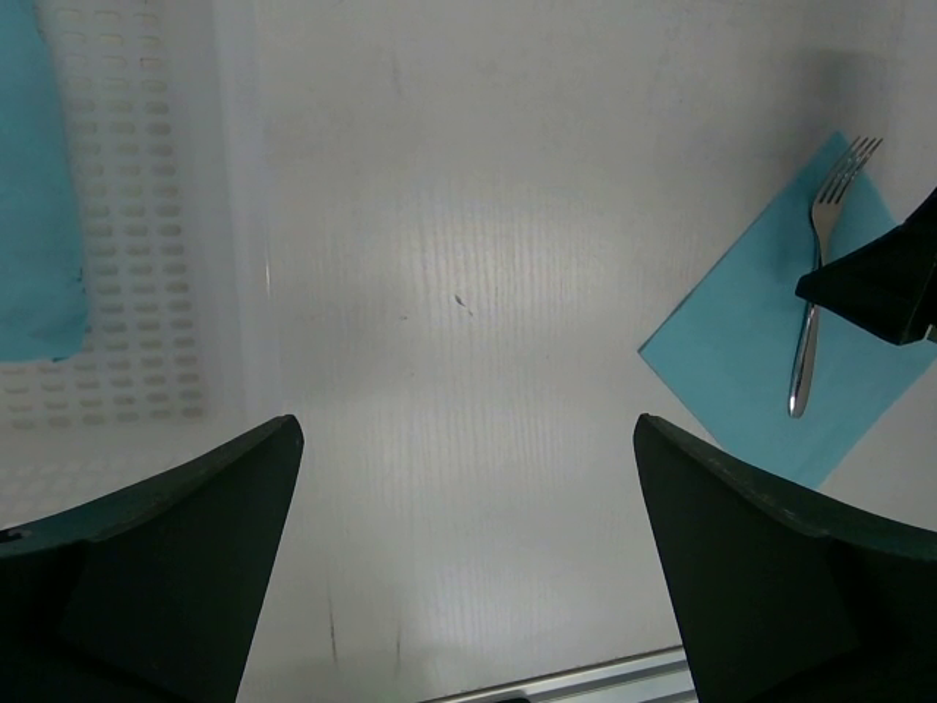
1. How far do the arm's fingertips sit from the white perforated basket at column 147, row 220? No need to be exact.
roughly 22cm
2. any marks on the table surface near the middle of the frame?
a few small dark scuffs
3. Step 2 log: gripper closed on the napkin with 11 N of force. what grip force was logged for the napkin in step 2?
11 N
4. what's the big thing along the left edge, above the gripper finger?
It's a whitish plastic basket or bin with a slotted bottom.
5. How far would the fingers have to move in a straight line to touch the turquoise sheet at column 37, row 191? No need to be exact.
roughly 22cm
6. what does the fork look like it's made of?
It looks like shiny metal, probably stainless steel.
